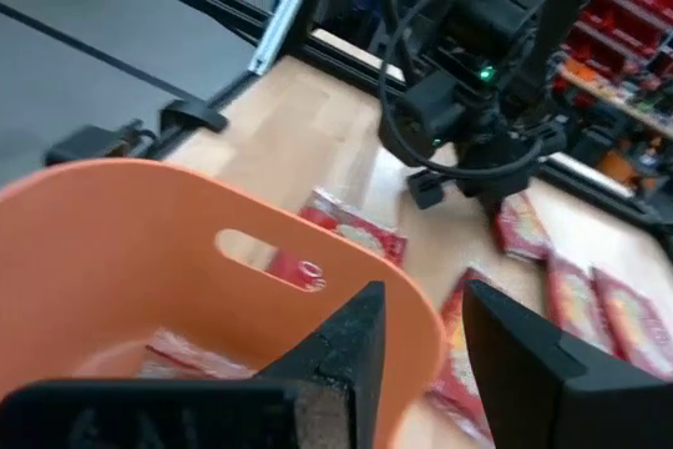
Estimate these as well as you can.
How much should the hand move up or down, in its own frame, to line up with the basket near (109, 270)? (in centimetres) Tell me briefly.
It's 3.5 centimeters down.
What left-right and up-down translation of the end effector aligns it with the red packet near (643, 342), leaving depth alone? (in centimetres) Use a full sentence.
The move is 27.5 centimeters to the right and 21.6 centimeters down.
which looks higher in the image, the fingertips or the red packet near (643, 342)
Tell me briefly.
In the image, the fingertips appear higher than the red packet near (643, 342).
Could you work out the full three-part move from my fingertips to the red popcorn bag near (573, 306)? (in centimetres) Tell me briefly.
19.6 centimeters to the right, 17.8 centimeters down and 28.2 centimeters forward.
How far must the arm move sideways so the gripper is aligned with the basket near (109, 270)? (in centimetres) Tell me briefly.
Probably 14.8 centimeters to the left.
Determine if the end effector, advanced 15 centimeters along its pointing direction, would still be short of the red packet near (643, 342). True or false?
True
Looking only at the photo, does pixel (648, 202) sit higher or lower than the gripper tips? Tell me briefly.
Pixel (648, 202) is higher in the photo.
